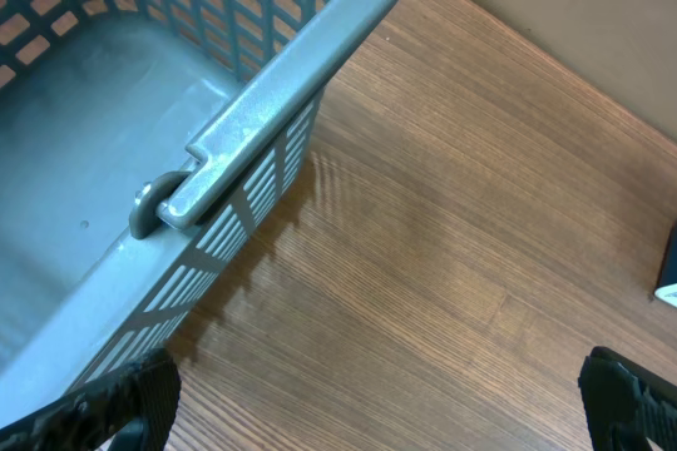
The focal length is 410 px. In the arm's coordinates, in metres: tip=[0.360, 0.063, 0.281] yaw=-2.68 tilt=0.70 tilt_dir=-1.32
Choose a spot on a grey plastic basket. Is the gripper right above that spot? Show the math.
Grey plastic basket: pixel (109, 100)
Where the gripper would land: (323, 333)
Gap right in the picture ≈ -0.197 m
Gap up in the picture ≈ 0.199 m
Picture right, in the arm's axes = (cos(yaw), sin(yaw)) = (cos(-2.68), sin(-2.68)) = (-0.895, -0.445)
Picture up, in the arm's axes = (-sin(yaw), cos(yaw)) = (0.445, -0.895)
Move = gap right · picture right + gap up · picture up = -0.197 · (-0.895, -0.445) + 0.199 · (0.445, -0.895) = (0.265, -0.090) m
Target = tip + move = (0.360, 0.063) + (0.265, -0.090) = (0.625, -0.027) m
Length of the move = √(0.265² + (-0.090)²) = 0.280 m
Lined up (within 0.02 m)? 0.280 ≥ 0.02, so no
